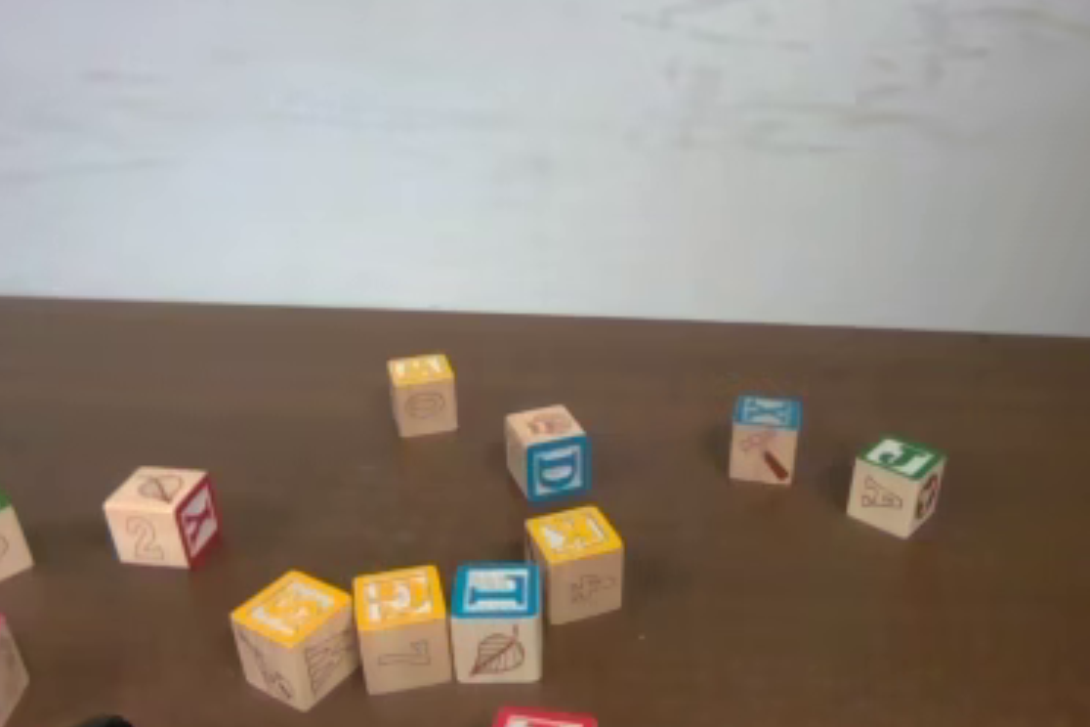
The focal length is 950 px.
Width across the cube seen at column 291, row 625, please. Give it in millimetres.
Around 44 millimetres.
